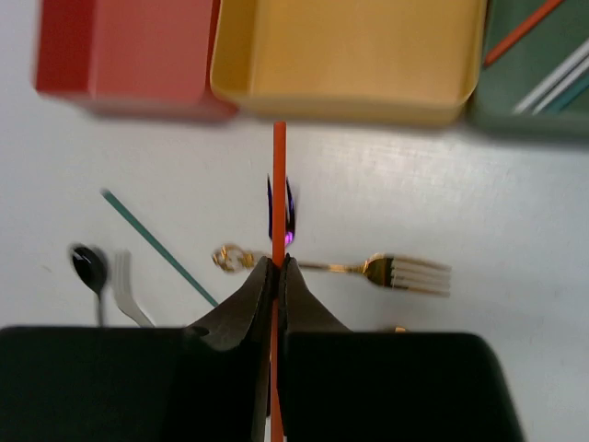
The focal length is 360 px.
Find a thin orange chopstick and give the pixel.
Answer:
(278, 184)

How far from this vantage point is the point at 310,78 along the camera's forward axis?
0.30 meters

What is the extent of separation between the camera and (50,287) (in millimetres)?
404

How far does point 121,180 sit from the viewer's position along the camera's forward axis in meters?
0.37

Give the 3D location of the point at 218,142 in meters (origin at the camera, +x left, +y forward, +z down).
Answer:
(0.070, 0.331, -0.077)

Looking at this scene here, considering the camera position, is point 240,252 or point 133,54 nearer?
point 240,252

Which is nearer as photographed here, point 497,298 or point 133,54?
point 497,298

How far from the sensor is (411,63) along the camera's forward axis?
27.7 cm

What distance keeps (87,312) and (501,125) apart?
16.90 inches

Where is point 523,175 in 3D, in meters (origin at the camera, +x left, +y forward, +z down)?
(-0.164, 0.256, -0.037)

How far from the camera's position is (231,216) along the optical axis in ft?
1.08

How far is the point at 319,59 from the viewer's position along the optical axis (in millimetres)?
299

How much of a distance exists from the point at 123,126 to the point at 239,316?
345 mm

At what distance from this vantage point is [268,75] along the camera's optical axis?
312 millimetres

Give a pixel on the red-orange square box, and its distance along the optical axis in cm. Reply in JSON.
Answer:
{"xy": [120, 46], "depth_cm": 36.2}

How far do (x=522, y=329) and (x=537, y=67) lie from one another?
18.7 centimetres

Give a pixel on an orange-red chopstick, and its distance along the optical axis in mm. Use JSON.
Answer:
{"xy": [520, 32], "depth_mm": 252}

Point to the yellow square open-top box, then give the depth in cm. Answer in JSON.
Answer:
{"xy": [351, 55], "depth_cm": 29.2}

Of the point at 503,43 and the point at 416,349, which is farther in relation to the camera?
the point at 503,43

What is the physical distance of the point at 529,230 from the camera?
0.26 metres

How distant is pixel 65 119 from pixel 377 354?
0.46 metres

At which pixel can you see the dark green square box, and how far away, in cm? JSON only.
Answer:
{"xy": [538, 97], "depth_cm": 25.1}
